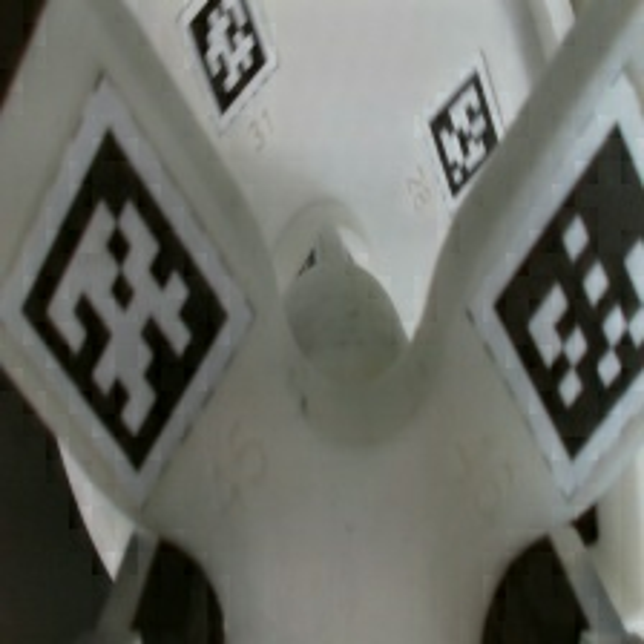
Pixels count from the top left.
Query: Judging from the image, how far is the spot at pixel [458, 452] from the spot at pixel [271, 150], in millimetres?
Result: 119 millimetres
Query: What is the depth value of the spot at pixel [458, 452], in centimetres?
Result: 6.6 centimetres
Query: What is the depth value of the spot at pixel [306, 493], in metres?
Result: 0.067 metres
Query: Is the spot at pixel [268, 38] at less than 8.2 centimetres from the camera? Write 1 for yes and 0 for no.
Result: 0
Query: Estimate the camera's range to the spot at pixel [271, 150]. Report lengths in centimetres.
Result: 16.9 centimetres
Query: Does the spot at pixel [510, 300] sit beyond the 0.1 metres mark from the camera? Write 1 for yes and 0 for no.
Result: 0
